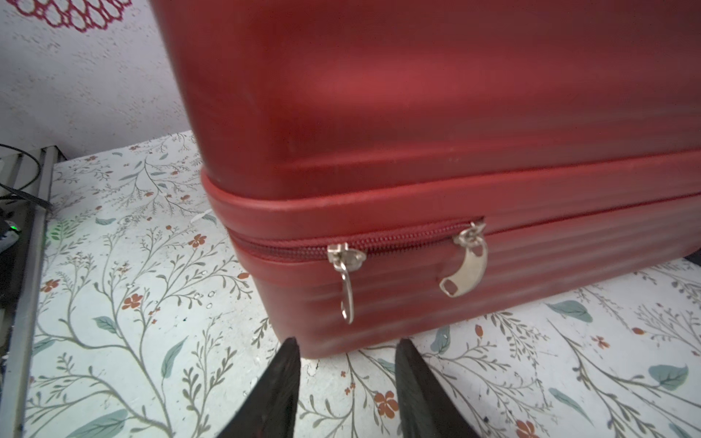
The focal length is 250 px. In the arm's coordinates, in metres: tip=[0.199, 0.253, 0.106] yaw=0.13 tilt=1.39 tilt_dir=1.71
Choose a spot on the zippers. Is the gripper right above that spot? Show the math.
Zippers: at (383, 242)
Going straight down, the gripper lands at: (353, 436)
Error right in the image ≈ 0.015 m
Error up in the image ≈ 0.024 m
Image right, in the arm's axes = (cos(yaw), sin(yaw)) = (cos(0.13), sin(0.13)) = (0.992, 0.130)
Image up, in the arm's axes = (-sin(yaw), cos(yaw)) = (-0.130, 0.992)
Move = error right × image right + error up × image up = 0.015 × (0.992, 0.130) + 0.024 × (-0.130, 0.992) = (0.012, 0.026) m
New position = tip + move = (0.199, 0.253) + (0.012, 0.026) = (0.211, 0.279) m
Distance to move = √(0.012² + 0.026²) = 0.029 m
Lined up (within 0.02 m)? 0.029 ≥ 0.02, so no
